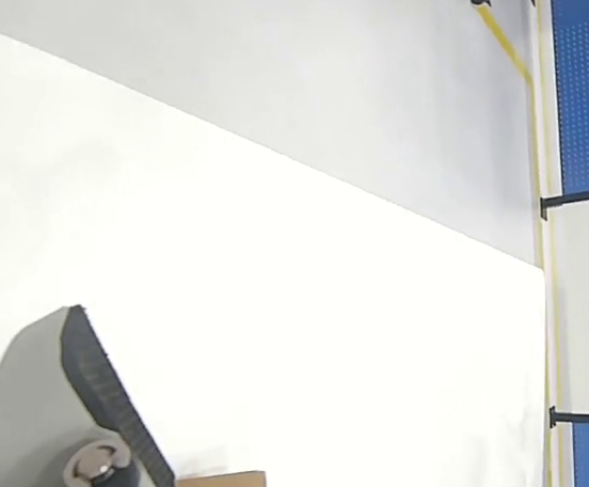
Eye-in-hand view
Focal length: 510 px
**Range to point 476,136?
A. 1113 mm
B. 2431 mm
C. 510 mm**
B.

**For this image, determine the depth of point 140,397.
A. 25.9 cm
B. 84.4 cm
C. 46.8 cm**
A.

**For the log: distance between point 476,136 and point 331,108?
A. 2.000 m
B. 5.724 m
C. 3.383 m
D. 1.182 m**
D.

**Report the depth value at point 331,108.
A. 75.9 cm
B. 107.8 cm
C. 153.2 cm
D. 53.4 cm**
C.

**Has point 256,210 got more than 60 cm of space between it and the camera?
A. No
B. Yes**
A.

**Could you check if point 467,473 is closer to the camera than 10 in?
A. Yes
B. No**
B.

